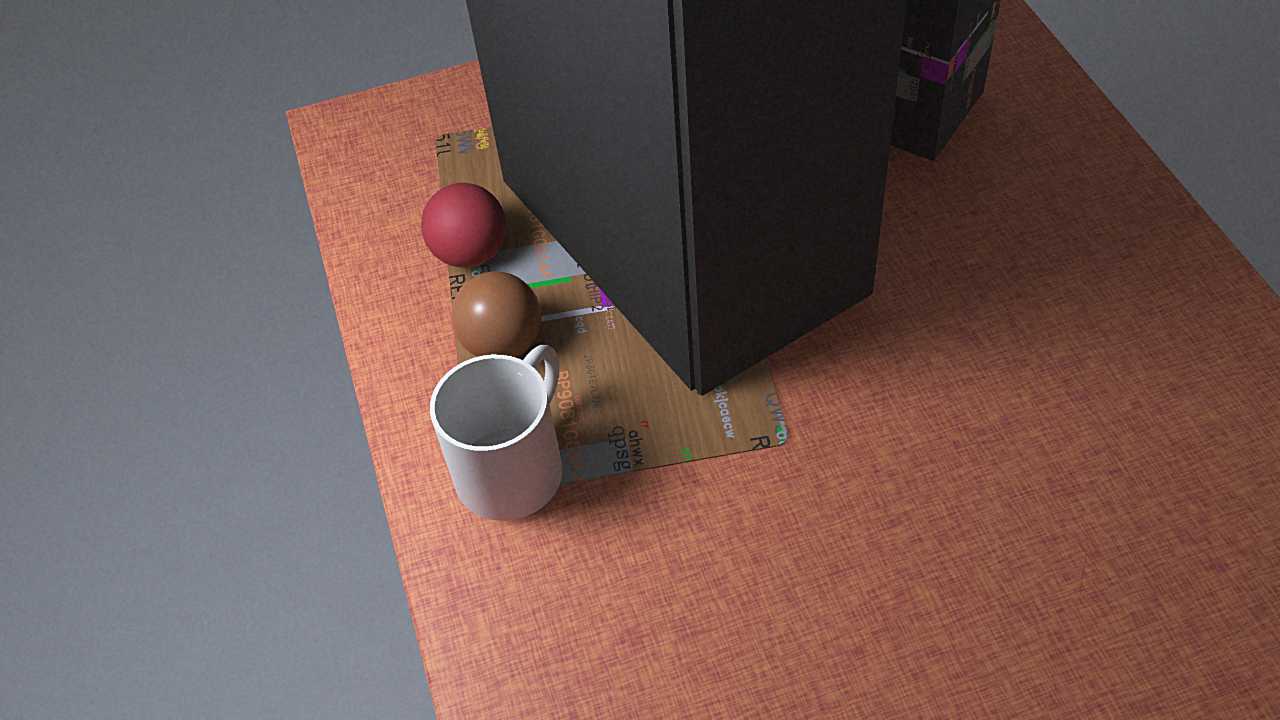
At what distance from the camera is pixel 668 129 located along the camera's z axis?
756mm

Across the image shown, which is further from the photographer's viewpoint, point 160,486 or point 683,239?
point 160,486

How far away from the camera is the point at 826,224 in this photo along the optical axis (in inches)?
35.13

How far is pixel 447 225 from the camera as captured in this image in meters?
0.991

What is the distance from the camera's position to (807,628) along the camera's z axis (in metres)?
0.833

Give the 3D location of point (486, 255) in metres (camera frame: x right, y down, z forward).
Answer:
(-0.120, -0.082, 1.012)

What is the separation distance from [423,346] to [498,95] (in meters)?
0.201

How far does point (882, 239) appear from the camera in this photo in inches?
40.61

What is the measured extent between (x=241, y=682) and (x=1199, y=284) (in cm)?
117.0

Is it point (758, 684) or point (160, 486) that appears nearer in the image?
point (758, 684)

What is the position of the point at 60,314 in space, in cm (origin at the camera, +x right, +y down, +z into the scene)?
(-87.4, -6.9, 195.5)

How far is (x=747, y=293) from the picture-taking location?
2.927ft

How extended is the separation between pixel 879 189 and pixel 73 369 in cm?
140.4

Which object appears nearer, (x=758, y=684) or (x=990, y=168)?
(x=758, y=684)

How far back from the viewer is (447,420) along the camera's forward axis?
0.883m

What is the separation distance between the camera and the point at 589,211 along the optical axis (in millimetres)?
947

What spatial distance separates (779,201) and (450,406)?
0.855 ft
